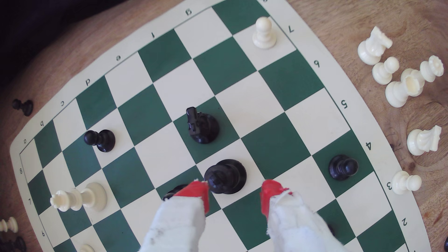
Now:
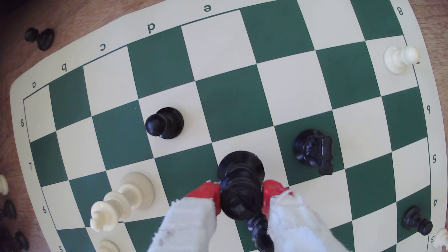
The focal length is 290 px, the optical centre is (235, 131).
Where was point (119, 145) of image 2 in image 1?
[80, 166]
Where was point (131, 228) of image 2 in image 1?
[98, 229]
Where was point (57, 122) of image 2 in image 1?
[42, 162]
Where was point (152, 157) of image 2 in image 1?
[100, 168]
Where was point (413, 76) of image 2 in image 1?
[289, 43]
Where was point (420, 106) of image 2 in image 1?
[305, 65]
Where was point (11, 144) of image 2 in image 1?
[15, 190]
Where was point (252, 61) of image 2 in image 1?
[150, 83]
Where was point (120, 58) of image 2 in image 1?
[73, 107]
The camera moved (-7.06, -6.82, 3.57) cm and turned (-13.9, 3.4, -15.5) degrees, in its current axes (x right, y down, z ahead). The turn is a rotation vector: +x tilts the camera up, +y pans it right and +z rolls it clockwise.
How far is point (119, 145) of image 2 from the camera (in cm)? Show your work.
In image 1: (80, 166)
Lens distortion: too large to triangulate
Depth by eye ≈ 17.0 cm
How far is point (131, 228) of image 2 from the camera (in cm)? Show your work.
In image 1: (98, 229)
Lens distortion: too large to triangulate
Depth by eye ≈ 17.4 cm
